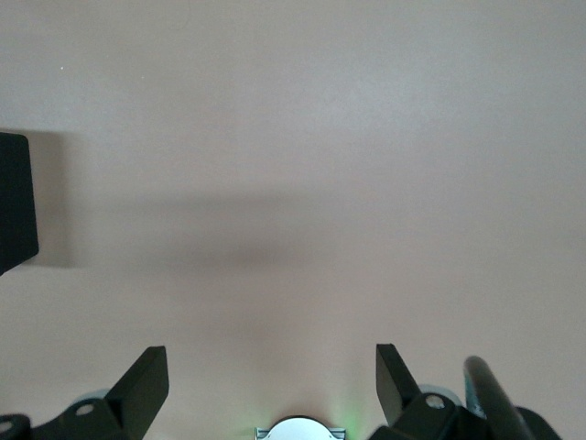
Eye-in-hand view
What is the true 3D distance from the spot at <368, 92> to the spot at <490, 227>, in inches? Tell me briefly. -> It comes to 13 in.
Depth reading at the spot at <255, 203>, in inches? Tell me briefly. -> Approximately 25 in.
Guess how far the spot at <191, 44> is from the lens. (Unit: inches) Tell me briefly. -> Maybe 23 in.
Depth to the spot at <368, 92>, please. (Unit: inches) Tell me briefly. -> Depth: 23 in.
